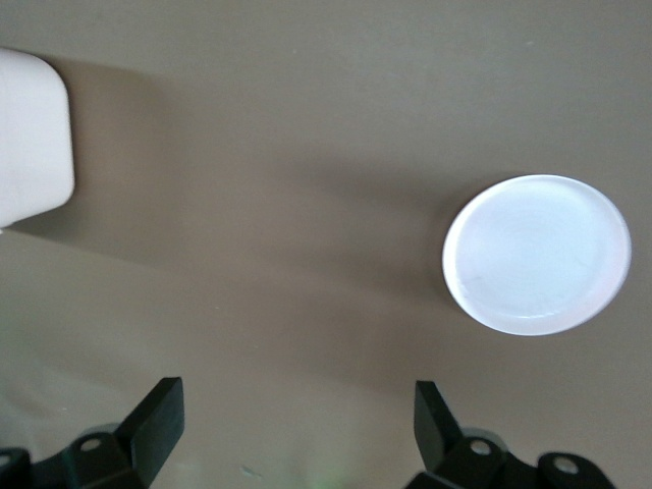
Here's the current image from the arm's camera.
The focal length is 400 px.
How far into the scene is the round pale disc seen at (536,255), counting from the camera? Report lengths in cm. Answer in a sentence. The round pale disc seen at (536,255) lies at roughly 43.7 centimetres from the camera.
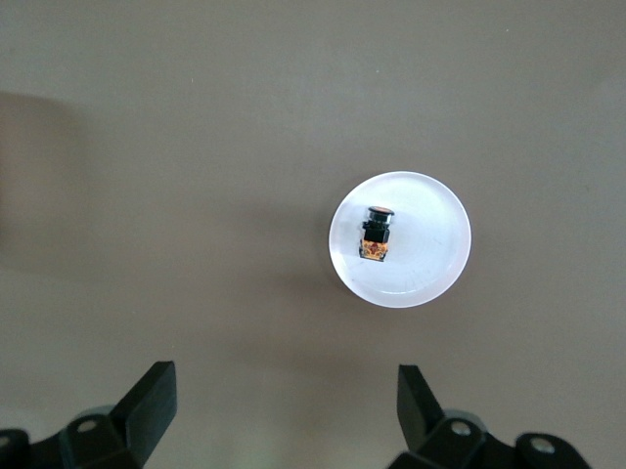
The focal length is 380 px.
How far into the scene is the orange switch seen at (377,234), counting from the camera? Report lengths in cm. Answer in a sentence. The orange switch seen at (377,234) lies at roughly 49.1 centimetres from the camera.
